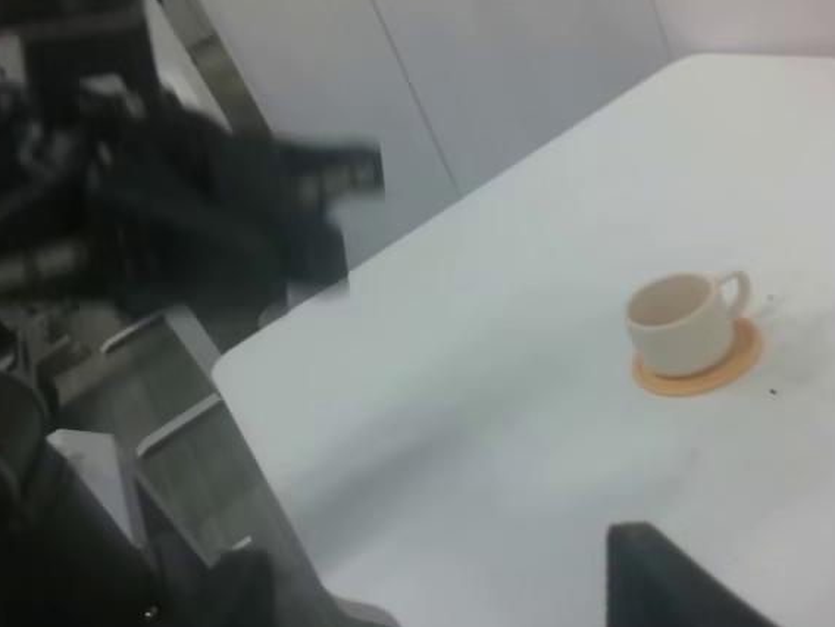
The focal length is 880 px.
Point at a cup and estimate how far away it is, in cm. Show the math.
Pixel: (681, 320)
Edges: (626, 326), (734, 323)
Size in the image = √((734 − 626)² + (326 − 323)²) = 108 px
Physical size ≈ 5.8 cm
Depth = focal length × physical size / size in the image = 880 × 5.8 / 108 = 47.3 cm
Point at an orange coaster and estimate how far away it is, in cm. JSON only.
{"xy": [747, 349], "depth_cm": 48.7}
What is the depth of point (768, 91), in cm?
76.1
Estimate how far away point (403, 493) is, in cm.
50.8
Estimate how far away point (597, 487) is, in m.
0.45
